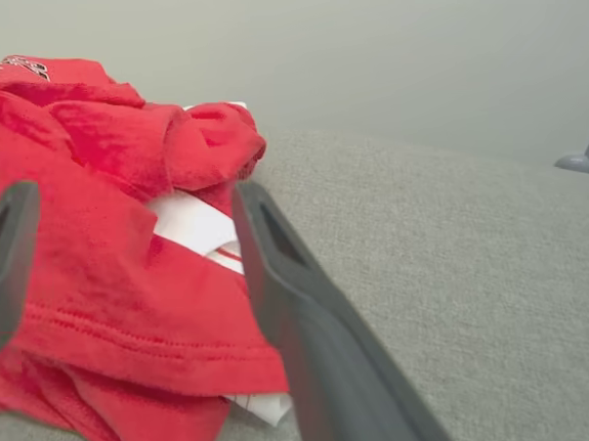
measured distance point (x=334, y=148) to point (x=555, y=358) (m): 0.21
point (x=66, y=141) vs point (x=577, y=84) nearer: point (x=66, y=141)
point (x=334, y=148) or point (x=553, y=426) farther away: point (x=334, y=148)
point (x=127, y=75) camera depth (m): 0.77
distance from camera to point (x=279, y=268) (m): 0.08
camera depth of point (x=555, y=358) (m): 0.27
